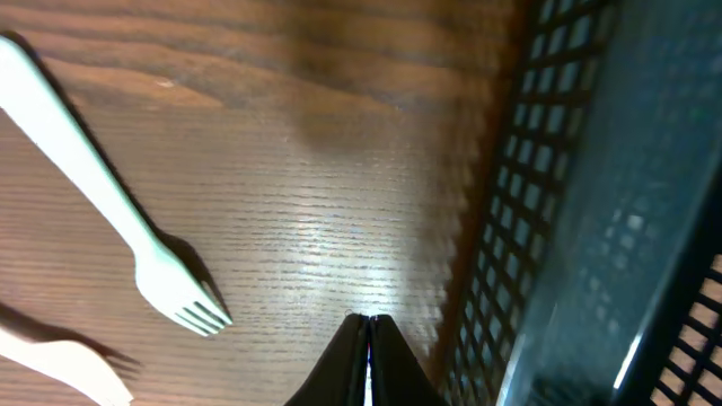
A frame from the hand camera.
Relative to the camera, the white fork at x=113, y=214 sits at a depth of 0.171 meters.
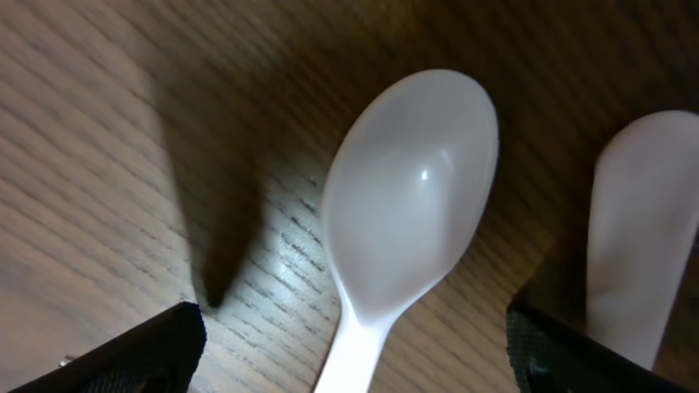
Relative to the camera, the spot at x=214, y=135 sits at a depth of 0.078 meters.
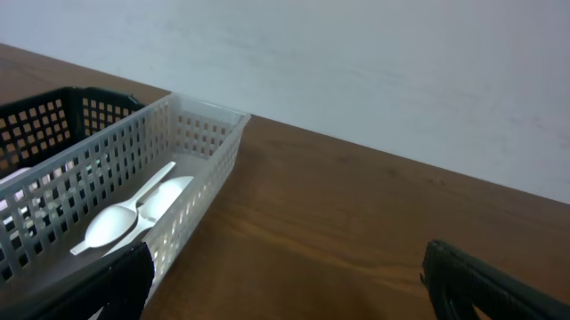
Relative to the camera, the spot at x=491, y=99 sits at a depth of 0.512 meters.
